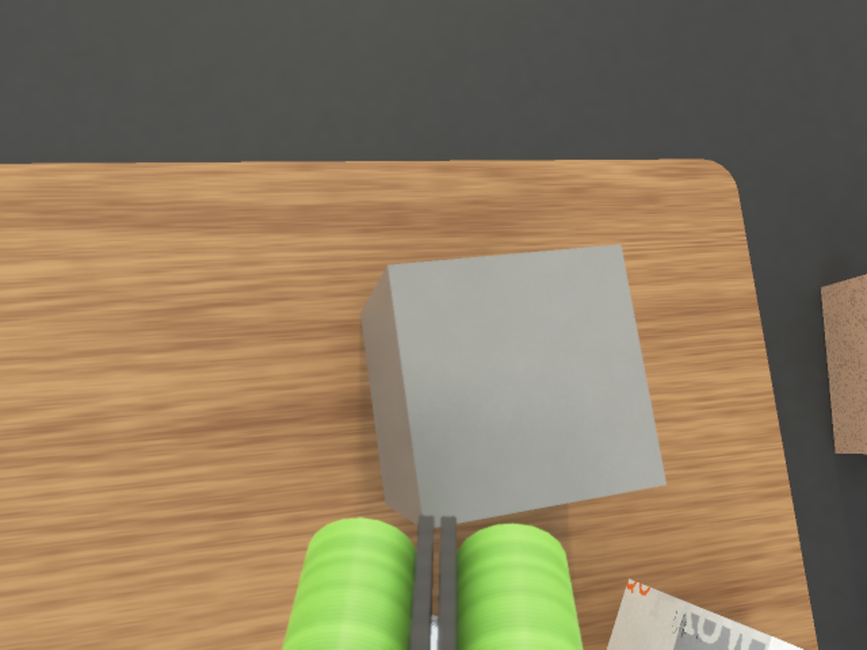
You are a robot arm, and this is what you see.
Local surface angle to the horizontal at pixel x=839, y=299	90 degrees
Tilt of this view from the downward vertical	16 degrees
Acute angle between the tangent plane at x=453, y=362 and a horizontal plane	0 degrees
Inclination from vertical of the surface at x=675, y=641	0 degrees
